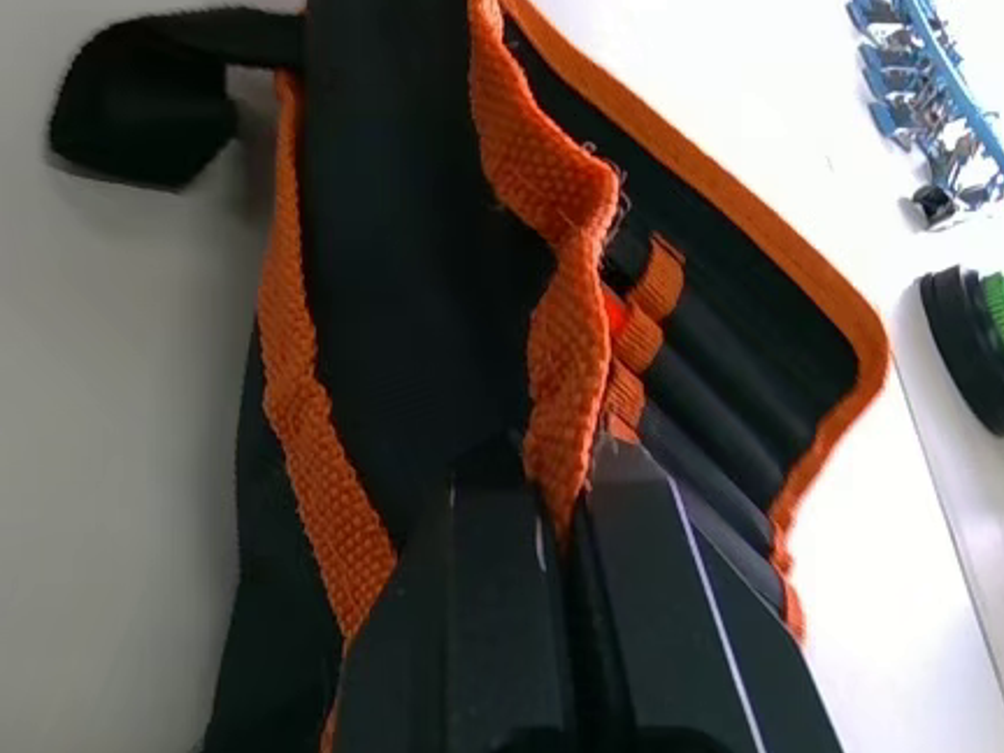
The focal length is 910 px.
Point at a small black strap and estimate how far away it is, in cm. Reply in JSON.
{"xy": [142, 117], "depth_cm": 12.5}
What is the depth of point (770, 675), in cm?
6.2
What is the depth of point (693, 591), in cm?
6.7
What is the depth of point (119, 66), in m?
0.125
